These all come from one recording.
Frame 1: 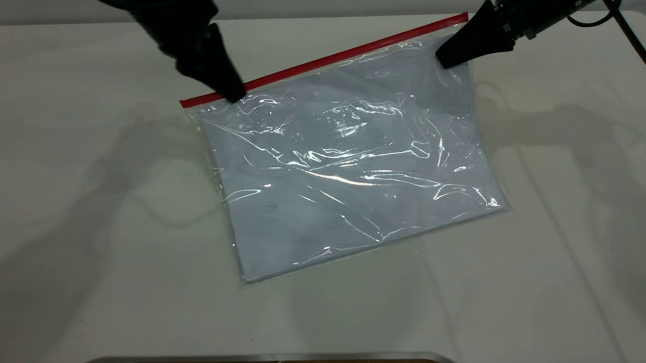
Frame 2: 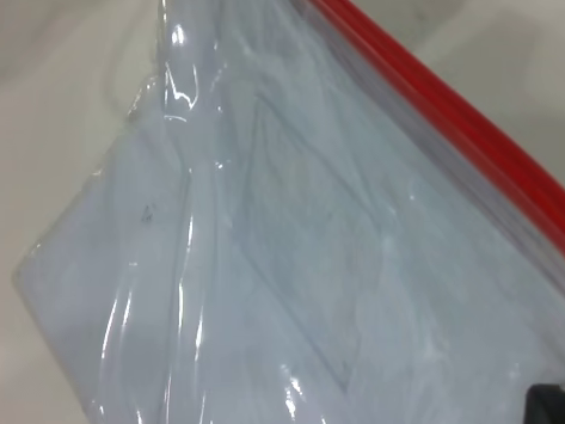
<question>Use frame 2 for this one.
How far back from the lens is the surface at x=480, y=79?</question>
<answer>29.9 cm or so.</answer>
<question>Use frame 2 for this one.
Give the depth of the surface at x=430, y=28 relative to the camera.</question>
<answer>It's 32.3 cm away.</answer>
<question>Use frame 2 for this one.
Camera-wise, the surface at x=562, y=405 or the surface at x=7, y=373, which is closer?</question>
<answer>The surface at x=562, y=405 is nearer the lens.</answer>
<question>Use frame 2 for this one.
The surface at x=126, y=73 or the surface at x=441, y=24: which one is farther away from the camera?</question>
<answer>The surface at x=126, y=73 sits farther back.</answer>
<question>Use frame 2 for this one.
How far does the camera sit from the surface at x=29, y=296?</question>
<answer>37.0 cm from the camera.</answer>
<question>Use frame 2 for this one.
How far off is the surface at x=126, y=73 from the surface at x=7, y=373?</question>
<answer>That's roughly 17.0 cm.</answer>
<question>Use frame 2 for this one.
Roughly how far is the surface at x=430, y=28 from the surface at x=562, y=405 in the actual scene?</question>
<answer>Roughly 24.0 cm.</answer>
